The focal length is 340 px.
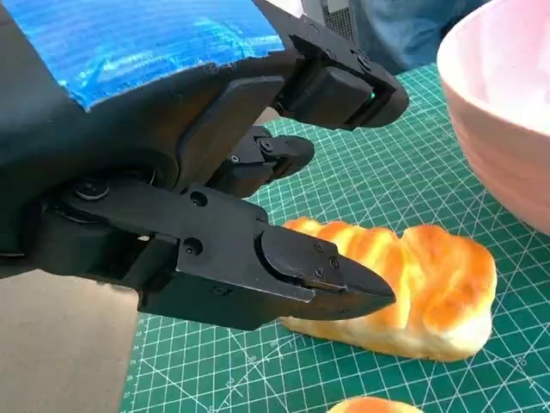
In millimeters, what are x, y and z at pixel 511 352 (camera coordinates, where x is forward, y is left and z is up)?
(151, -107, -65)

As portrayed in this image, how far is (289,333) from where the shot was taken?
0.630 feet

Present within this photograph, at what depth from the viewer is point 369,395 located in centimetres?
15.7

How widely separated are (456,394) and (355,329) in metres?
0.050

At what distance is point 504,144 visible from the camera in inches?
4.86

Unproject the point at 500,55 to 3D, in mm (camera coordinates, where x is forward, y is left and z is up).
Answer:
(199, -135, 91)

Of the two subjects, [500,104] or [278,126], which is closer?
[500,104]

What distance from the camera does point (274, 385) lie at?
0.572 feet

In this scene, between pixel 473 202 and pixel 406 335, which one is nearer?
pixel 406 335

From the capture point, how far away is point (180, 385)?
19.1 cm

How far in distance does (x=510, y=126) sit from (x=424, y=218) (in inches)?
4.34

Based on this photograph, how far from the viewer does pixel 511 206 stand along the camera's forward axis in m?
0.152

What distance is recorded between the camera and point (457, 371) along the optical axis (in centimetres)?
15.2

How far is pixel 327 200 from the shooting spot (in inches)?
10.20

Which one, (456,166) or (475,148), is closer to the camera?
(475,148)

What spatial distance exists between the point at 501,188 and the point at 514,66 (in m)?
0.108

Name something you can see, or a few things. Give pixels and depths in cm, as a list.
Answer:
- roll (404, 288): 15.2 cm

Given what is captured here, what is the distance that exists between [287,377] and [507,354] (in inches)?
4.08
